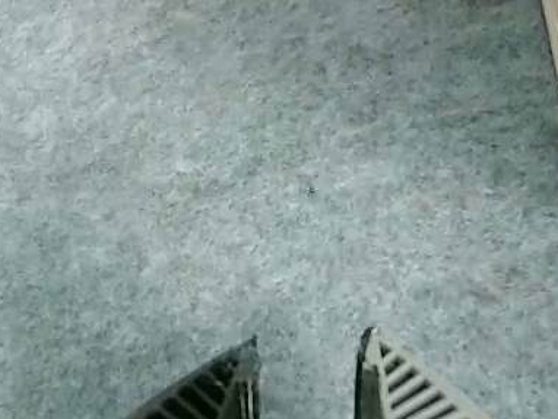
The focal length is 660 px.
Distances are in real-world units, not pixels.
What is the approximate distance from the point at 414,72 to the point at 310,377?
9.8cm

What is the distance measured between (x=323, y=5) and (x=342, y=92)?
1.50 inches

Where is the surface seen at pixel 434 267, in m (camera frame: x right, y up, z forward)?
(0.040, -0.015, 0.169)

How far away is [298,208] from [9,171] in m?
0.104

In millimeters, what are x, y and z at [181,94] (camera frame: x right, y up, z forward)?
(-32, 38, 223)

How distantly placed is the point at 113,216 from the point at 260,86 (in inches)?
2.45

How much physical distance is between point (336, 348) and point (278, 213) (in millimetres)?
44

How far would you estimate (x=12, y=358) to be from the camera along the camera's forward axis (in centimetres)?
18.9

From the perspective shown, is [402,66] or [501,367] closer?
[501,367]

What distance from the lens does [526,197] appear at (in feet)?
0.567

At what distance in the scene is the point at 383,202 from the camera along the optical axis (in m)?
0.183

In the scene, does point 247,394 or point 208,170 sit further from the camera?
point 208,170

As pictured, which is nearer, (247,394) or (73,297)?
(247,394)

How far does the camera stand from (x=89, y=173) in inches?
8.51

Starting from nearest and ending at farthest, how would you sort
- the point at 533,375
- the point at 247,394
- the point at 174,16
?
the point at 247,394, the point at 533,375, the point at 174,16

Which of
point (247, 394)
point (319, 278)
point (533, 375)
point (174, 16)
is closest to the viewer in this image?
point (247, 394)

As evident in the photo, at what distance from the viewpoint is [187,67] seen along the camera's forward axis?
0.228 meters

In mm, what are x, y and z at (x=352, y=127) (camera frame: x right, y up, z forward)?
(22, 24, 198)

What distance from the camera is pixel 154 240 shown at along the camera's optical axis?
0.196 metres

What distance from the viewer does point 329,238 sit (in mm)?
181

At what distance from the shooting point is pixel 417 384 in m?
0.106

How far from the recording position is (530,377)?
15.0 cm
